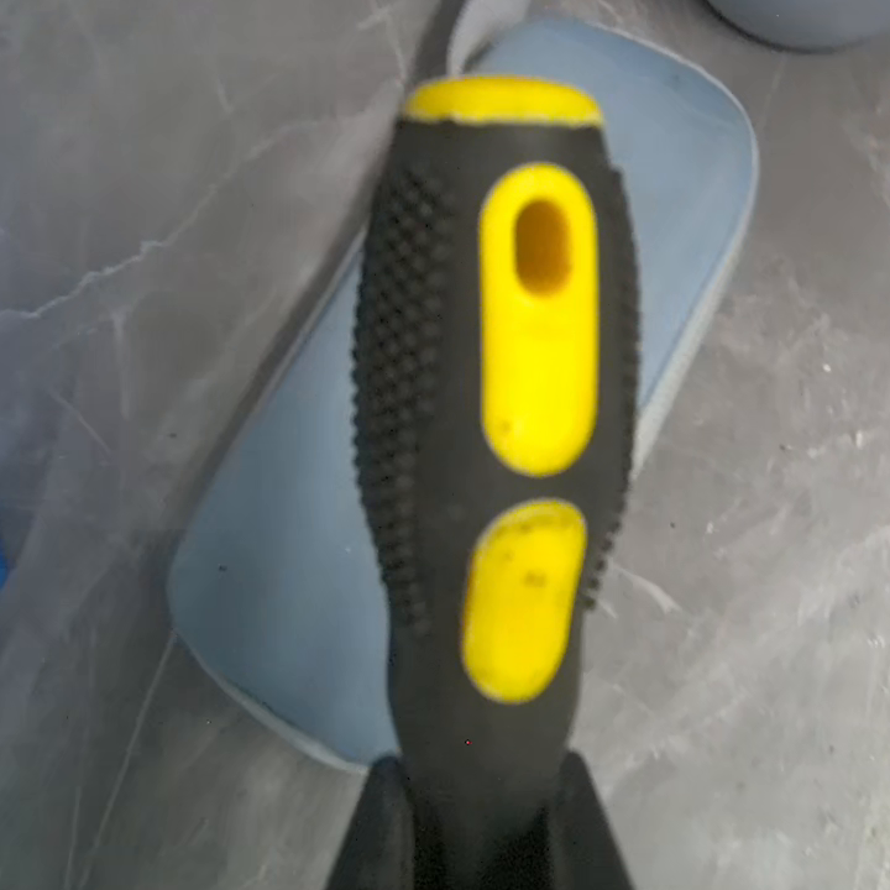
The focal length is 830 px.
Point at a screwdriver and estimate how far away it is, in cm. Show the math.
Position in the image: (504, 415)
Edges: (373, 540), (610, 540)
Span in pixels = 610 - 373 = 237 px
Real span ≈ 2.0 cm
Distance from the camera = focal length * real span / span in pixels = 830 * 2.0 / 237 = 7.0 cm
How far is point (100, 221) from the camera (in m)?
0.25
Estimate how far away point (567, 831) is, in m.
0.07
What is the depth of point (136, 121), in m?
0.26
